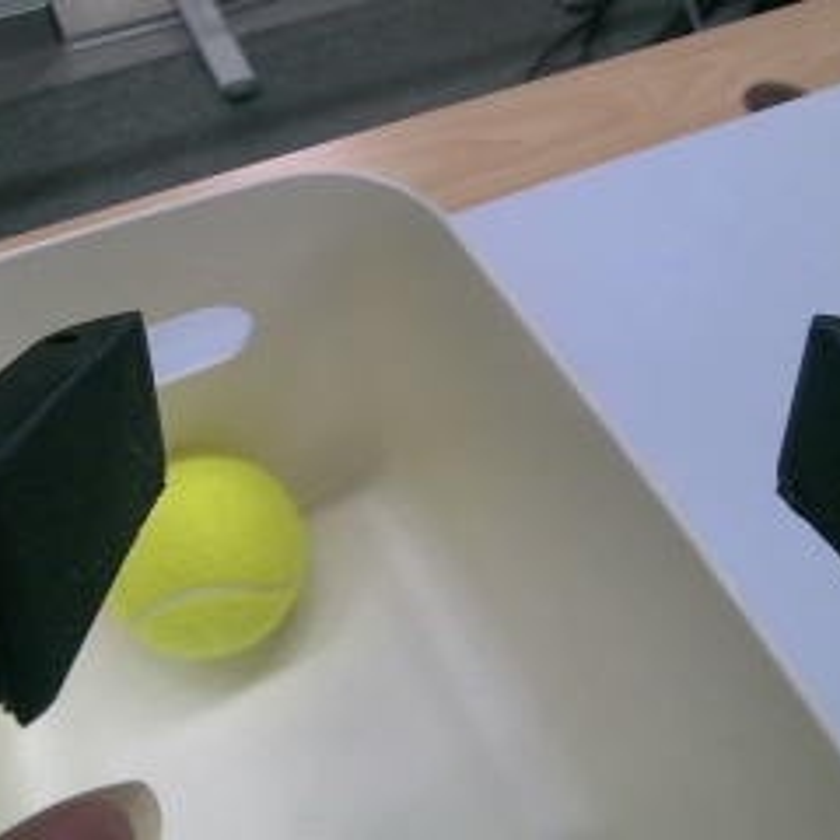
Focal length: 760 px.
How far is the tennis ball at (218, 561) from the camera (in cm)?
23.6
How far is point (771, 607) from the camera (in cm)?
28.7
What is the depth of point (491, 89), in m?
1.54
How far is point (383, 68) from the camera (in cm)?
156.0
